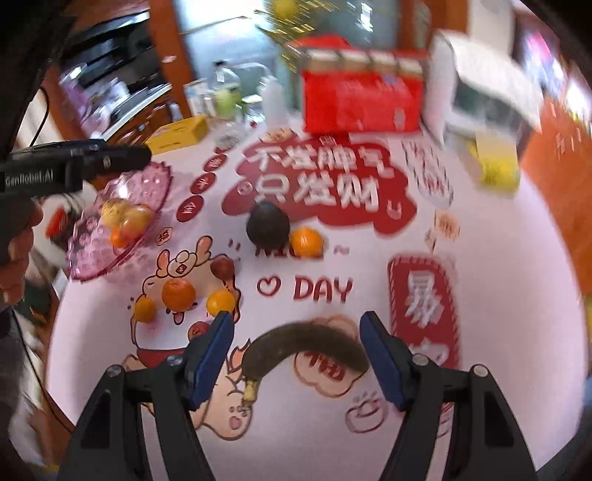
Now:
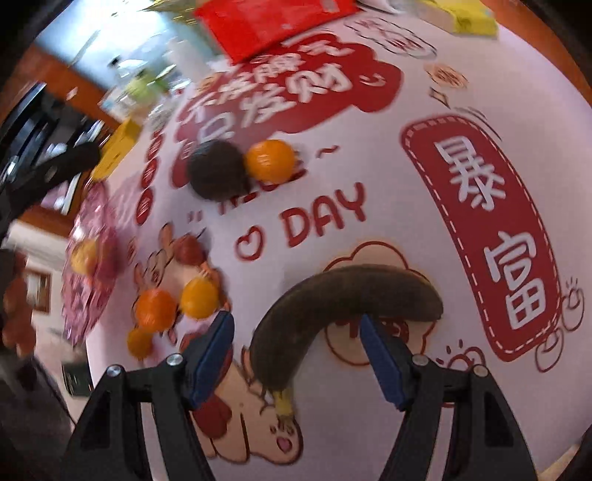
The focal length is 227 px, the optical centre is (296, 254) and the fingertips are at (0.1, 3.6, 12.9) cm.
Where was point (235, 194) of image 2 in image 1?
[271, 247]
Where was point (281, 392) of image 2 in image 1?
[253, 383]
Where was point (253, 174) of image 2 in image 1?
[292, 244]
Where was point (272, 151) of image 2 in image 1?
[310, 238]
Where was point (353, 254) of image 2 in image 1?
[329, 320]
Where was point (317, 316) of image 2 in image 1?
[299, 344]
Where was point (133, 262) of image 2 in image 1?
[162, 245]
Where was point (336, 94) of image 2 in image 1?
[364, 211]
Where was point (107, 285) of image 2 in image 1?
[131, 251]
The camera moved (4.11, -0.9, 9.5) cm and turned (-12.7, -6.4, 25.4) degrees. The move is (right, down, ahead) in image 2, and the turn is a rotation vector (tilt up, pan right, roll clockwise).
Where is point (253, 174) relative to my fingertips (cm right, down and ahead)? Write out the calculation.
Match in image 1: (292, 244)
Lens distortion: small
Corrected for the turn = (292, 244) rotated by (12.7, 6.4, -25.4) degrees = (302, 191)
Shift in x = 302 - 253 = 49 px
Pixels from centre = 302 - 296 = 6 px
Depth = (focal length * move right - pixels from centre * move ahead) / shift = (227 * 4.11 - 6 * 9.5) / 49 = (932.97 - 57) / 49 = 875.97 / 49 = 17.9 cm
Right of the camera ~ -3.6 cm
Down from the camera ~ -6.7 cm
Offset = (right, down, depth) - fingertips = (-3.6, -6.7, 17.9) - (0.1, 3.6, 12.9) = (-3.7, -10.3, 5.0) cm
Between the fingers? no
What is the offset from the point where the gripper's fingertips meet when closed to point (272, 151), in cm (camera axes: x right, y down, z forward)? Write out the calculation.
Match in image 1: (310, 238)
Lens distortion: small
Corrected for the turn = (310, 238) rotated by (12.7, 6.4, -25.4) degrees = (316, 176)
Shift in x = 316 - 272 = 44 px
Pixels from centre = 316 - 296 = 20 px
Depth = (focal length * move right - pixels from centre * move ahead) / shift = (227 * 4.11 - 20 * 9.5) / 44 = (932.97 - 190) / 44 = 742.97 / 44 = 16.9 cm
Right of the camera ~ -2.0 cm
Down from the camera ~ -8.3 cm
Offset = (right, down, depth) - fingertips = (-2.0, -8.3, 16.9) - (0.1, 3.6, 12.9) = (-2.1, -11.9, 4.0) cm
Between the fingers? no
